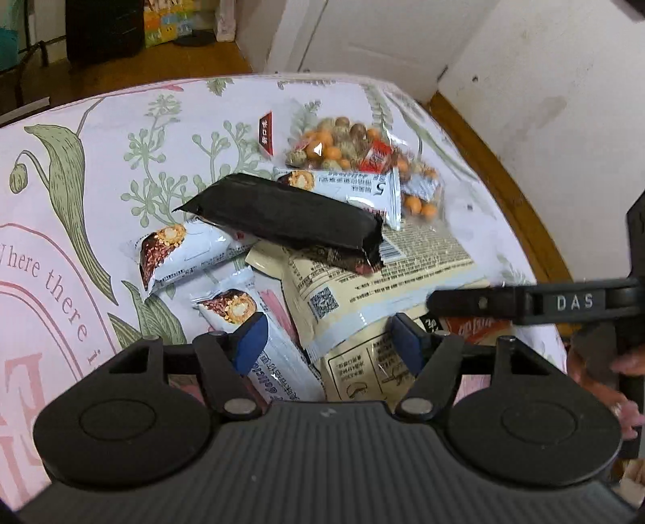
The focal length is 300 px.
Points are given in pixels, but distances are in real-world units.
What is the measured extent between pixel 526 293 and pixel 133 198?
0.874 ft

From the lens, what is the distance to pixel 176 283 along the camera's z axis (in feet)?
0.57

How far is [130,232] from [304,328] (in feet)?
0.45

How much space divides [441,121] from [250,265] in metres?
1.68

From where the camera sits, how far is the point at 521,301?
0.433 ft

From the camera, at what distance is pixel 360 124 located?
0.28m

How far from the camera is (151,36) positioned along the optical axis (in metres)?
0.95

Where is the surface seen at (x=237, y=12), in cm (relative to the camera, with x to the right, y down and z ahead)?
(-43.5, -116.0, 108.1)

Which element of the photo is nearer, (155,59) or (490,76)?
(155,59)

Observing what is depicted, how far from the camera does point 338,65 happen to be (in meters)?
1.12

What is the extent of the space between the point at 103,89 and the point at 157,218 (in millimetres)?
1104

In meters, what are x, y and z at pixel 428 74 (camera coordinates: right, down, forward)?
(0.543, -0.930, 1.341)

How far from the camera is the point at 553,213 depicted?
1108 millimetres

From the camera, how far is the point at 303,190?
198 millimetres

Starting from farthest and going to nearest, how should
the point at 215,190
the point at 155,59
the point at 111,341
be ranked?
1. the point at 155,59
2. the point at 215,190
3. the point at 111,341

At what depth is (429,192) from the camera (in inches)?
10.06

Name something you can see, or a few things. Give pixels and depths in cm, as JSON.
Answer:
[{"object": "bed", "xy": [120, 133], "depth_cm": 21.7}, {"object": "black wrapper", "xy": [281, 215], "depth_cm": 17.7}]

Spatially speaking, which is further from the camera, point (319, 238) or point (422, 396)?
point (319, 238)
